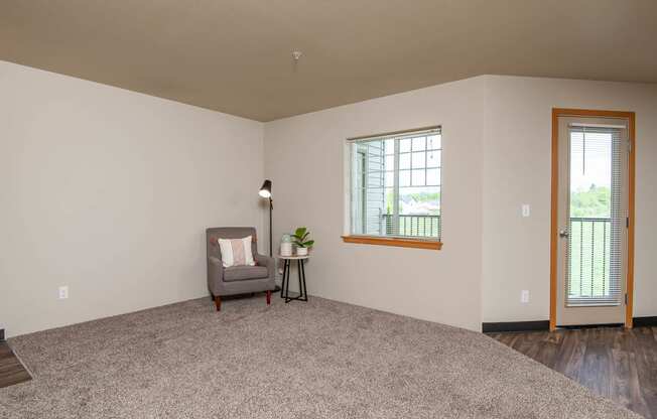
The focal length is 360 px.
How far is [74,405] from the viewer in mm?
2062

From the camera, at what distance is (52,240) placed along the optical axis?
3314 millimetres

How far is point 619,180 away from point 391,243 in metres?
2.23

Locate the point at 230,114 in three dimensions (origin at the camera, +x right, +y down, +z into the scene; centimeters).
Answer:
(-129, -125, 476)

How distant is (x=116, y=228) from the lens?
3746 mm

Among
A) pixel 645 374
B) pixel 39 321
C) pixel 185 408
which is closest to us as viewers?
pixel 185 408

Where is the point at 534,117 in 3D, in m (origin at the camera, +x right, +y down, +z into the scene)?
(1.90, -0.85, 3.34)

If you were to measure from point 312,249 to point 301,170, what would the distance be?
1.04 metres

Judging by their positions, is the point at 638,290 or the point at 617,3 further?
the point at 638,290

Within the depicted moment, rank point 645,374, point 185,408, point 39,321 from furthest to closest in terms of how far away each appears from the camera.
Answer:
point 39,321, point 645,374, point 185,408

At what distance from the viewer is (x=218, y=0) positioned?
2.12 metres

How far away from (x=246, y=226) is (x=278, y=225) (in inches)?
17.5

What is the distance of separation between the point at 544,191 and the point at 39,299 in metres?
4.69

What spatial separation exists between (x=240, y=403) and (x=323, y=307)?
2.04 m

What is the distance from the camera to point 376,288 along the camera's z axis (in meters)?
4.04

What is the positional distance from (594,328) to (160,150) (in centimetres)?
482

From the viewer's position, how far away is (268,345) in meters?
2.96

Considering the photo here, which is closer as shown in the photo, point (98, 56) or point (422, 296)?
point (98, 56)

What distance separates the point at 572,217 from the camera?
343 cm

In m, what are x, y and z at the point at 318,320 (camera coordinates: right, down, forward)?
(-0.10, 1.11, 3.62)

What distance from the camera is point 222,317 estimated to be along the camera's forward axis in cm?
368

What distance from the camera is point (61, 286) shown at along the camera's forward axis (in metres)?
3.37
